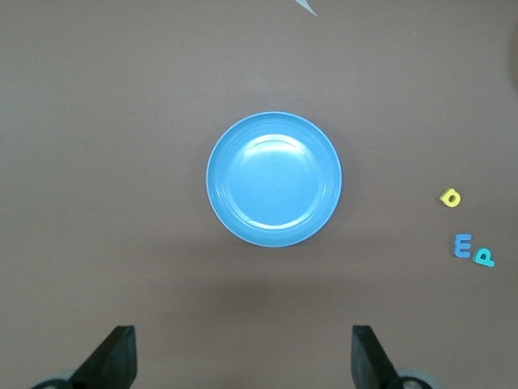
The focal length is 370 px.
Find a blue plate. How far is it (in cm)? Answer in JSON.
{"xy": [275, 166], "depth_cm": 55.4}
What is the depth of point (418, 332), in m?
0.581
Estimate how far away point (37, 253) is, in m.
0.573
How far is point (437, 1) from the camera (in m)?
0.537
